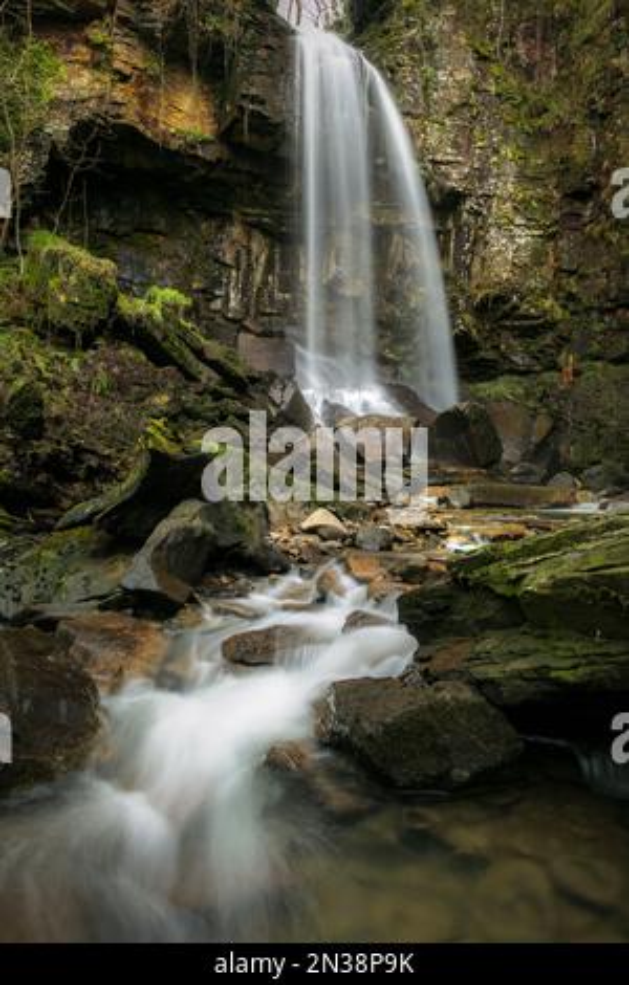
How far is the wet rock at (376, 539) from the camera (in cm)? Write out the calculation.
Endpoints: (354, 538), (393, 538)
Real size ≈ 37.5 cm
Apparent size = 393 − 354 = 39 px
Focal length ≈ 700 px
Depth = focal length × real size ÷ apparent size = 700 × 37.5 ÷ 39 = 673.1 cm
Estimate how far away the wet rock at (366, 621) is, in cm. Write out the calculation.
Endpoints: (343, 627), (390, 621)
Real size ≈ 32.8 cm
Apparent size = √((390 − 343)² + (627 − 621)²) = 47 px
Depth = focal length × real size ÷ apparent size = 700 × 32.8 ÷ 47 = 488.5 cm
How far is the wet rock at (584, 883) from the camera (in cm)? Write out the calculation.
Endpoints: (550, 868), (628, 894)
Real size ≈ 31.0 cm
Apparent size = √((628 − 550)² + (894 − 868)²) = 82 px
Depth = focal length × real size ÷ apparent size = 700 × 31.0 ÷ 82 = 264.6 cm
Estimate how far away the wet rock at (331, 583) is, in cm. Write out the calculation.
Endpoints: (326, 570), (325, 602)
Real size ≈ 25.7 cm
Apparent size = √((326 − 325)² + (602 − 570)²) = 32 px
Depth = focal length × real size ÷ apparent size = 700 × 25.7 ÷ 32 = 562.2 cm
